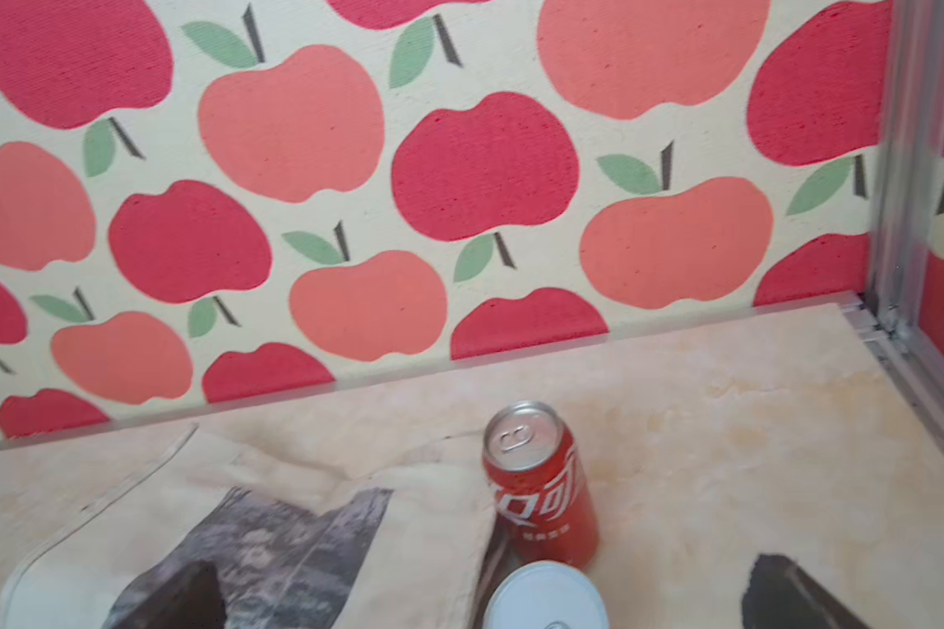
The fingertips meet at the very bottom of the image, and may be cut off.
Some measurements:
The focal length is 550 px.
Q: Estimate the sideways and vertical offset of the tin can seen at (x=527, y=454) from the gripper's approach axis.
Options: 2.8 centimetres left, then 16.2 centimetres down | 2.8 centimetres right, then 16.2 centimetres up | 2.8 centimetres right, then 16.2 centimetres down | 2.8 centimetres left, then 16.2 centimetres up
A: 2.8 centimetres right, then 16.2 centimetres down
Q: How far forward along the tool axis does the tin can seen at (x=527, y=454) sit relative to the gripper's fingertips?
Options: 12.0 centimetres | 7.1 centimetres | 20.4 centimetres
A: 20.4 centimetres
